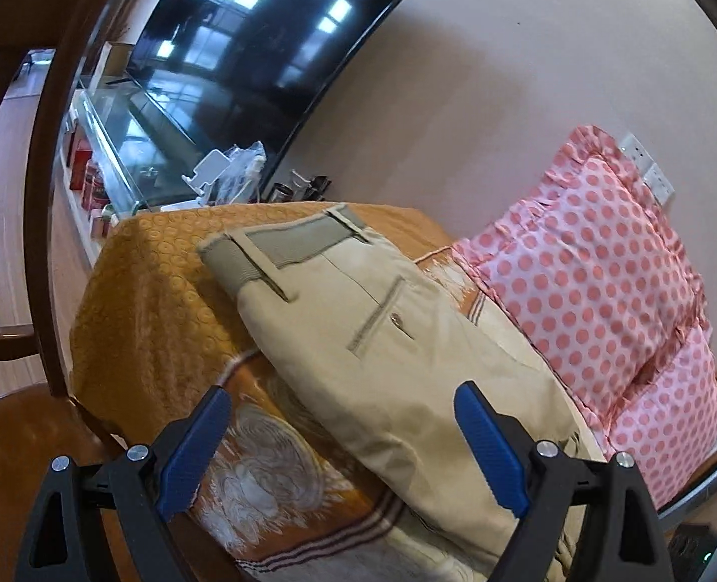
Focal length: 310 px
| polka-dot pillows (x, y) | (590, 277) |
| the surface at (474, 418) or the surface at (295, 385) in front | The surface at (474, 418) |
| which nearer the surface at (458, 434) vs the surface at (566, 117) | The surface at (458, 434) |
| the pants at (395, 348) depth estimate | 192 millimetres |
